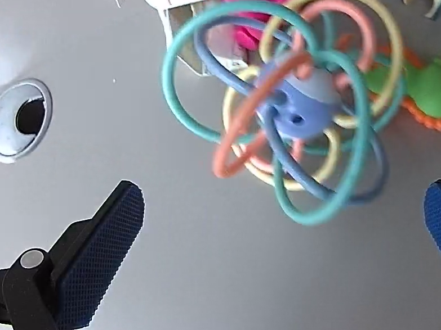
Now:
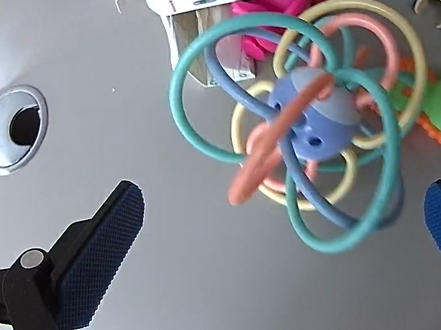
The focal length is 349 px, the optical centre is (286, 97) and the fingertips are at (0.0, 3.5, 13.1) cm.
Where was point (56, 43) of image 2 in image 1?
[59, 38]
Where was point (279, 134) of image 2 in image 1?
[256, 107]
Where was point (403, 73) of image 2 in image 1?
[380, 55]
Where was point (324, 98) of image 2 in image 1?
[304, 77]
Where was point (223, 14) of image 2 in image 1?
[216, 6]
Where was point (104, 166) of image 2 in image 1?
[106, 157]
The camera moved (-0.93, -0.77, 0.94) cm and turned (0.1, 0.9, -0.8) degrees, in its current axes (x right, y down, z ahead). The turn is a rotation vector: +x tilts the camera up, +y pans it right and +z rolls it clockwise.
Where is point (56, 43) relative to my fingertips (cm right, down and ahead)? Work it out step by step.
Same point in image 1: (59, 38)
Lens distortion: too large to triangulate
Depth by eye ≈ 20.3 cm
Right of the camera ≈ -16.1 cm
Down from the camera ≈ -3.8 cm
From the fingertips = (right, down, depth) − fingertips = (-16.1, -3.8, 20.3) − (0.0, 3.5, 13.1) = (-16.1, -7.3, 7.2) cm
Between the fingers? no
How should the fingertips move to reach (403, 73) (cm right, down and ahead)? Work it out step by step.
Same point in image 1: (380, 55)
Lens distortion: too large to triangulate
Depth by eye ≈ 19.7 cm
Right of the camera ≈ 6.9 cm
Down from the camera ≈ -1.4 cm
From the fingertips = (right, down, depth) − fingertips = (6.9, -1.4, 19.7) − (0.0, 3.5, 13.1) = (6.9, -4.9, 6.6) cm
Between the fingers? no
